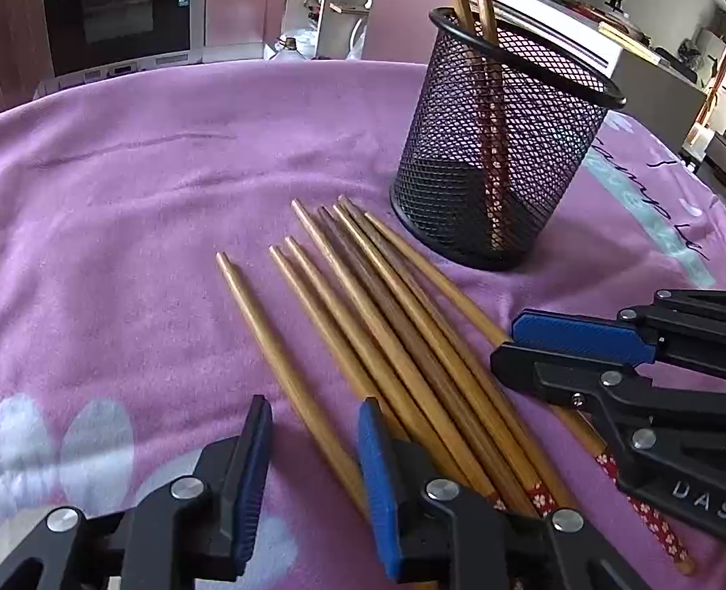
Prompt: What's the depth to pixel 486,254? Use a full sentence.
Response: Relative to the camera, pixel 486,254 sits at a depth of 18.5 cm.

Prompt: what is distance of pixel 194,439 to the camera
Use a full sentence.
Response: Looking through the camera, pixel 194,439 is about 11.3 cm away.

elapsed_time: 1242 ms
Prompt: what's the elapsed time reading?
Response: The elapsed time is 1242 ms.

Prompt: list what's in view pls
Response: Wooden chopsticks, a black mesh cup, a purple tablecloth, black gripper fingers with blue pads, and an oven in the background.

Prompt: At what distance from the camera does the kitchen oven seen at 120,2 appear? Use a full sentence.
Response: By my estimate, the kitchen oven seen at 120,2 is 140.8 cm from the camera.

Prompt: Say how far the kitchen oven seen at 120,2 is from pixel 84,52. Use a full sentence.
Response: Taking depth into account, the kitchen oven seen at 120,2 and pixel 84,52 are 32.4 cm apart.

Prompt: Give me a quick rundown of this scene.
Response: Several wooden chopsticks are laid out on a table covered with a purple cloth, next to a black mesh cup holding a couple more. Black gripper fingers with blue pads reach in from the bottom and right edges. A kitchen area is visible in the background.

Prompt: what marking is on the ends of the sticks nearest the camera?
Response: Some of them have a red band with a small pale floral-looking pattern.

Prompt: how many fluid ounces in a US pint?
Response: 16 fluid ounces

